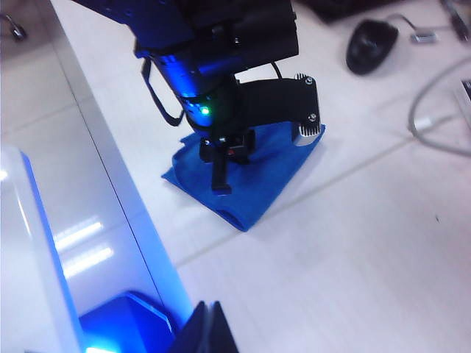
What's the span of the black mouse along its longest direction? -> 0.094 m
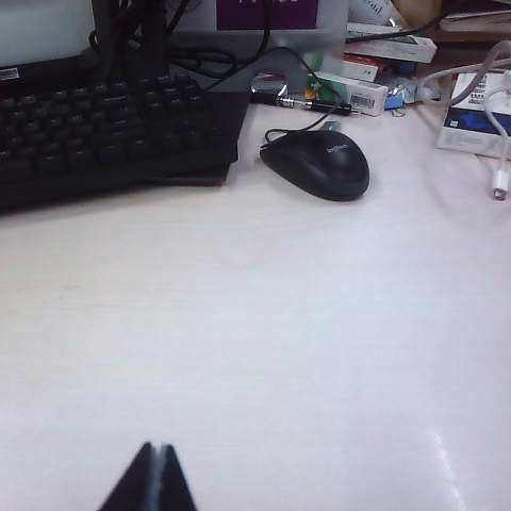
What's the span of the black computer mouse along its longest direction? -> 0.089 m
